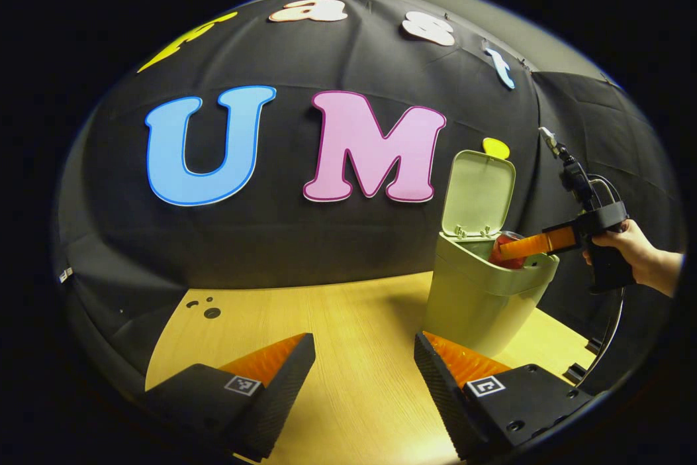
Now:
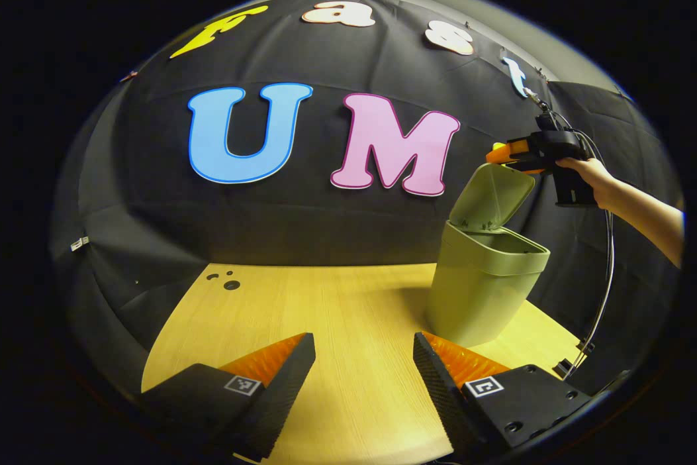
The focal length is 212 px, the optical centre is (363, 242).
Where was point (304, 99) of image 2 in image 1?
[267, 103]
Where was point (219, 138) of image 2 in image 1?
[177, 155]
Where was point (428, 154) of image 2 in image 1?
[413, 155]
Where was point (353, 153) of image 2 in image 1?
[326, 160]
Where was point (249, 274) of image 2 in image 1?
[229, 300]
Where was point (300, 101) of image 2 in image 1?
[262, 105]
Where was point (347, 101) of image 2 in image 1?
[316, 100]
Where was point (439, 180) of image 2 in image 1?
[427, 183]
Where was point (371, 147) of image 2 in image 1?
[347, 151]
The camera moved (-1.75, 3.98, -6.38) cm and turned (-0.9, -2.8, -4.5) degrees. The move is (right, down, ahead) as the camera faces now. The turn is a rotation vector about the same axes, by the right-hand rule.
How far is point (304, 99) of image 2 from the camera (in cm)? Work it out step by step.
In image 1: (267, 103)
Lens distortion: too large to triangulate
Estimated depth ≈ 40.3 cm
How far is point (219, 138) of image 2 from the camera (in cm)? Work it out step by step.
In image 1: (177, 155)
Lens distortion: too large to triangulate
Estimated depth ≈ 36.7 cm
